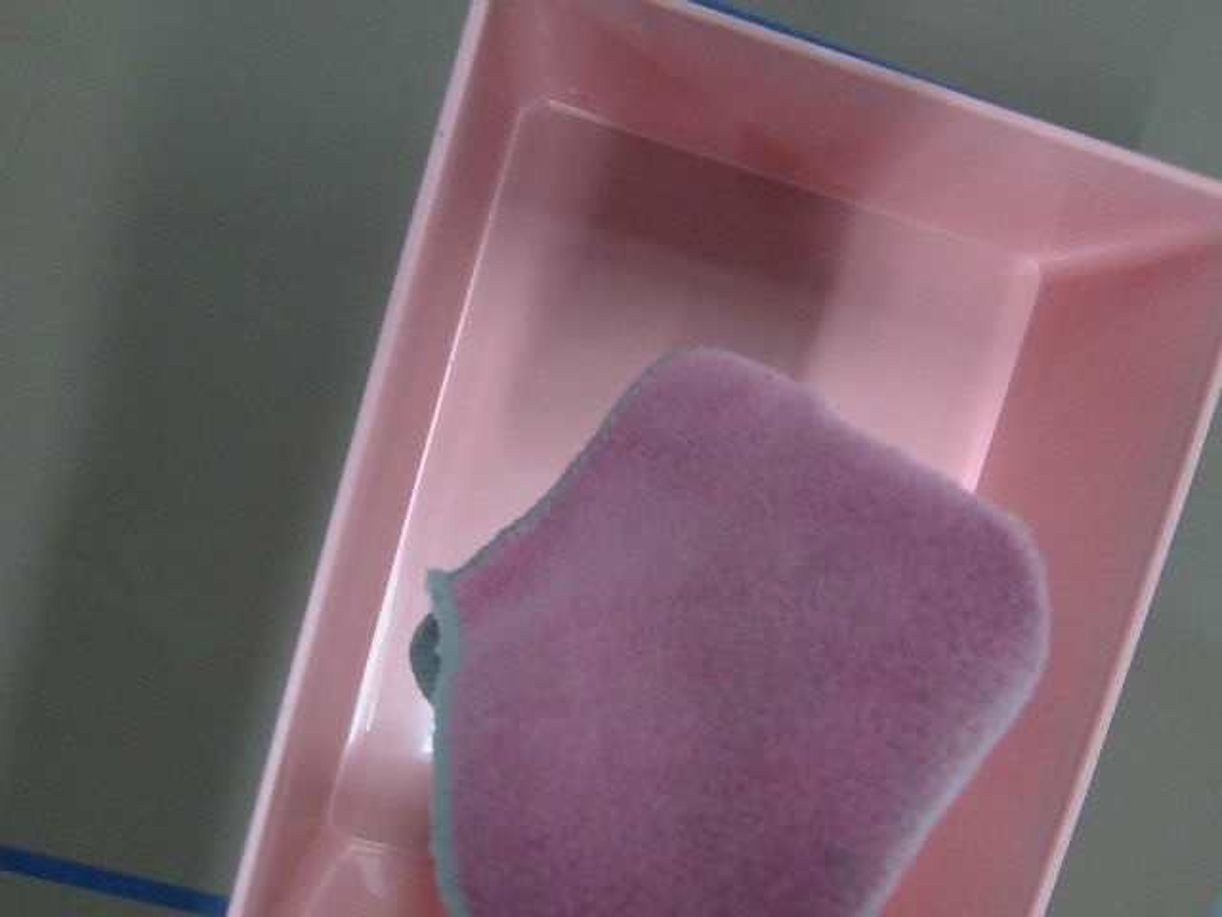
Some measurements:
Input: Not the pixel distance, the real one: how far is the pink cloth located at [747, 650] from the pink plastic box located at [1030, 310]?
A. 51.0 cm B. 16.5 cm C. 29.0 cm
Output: C. 29.0 cm
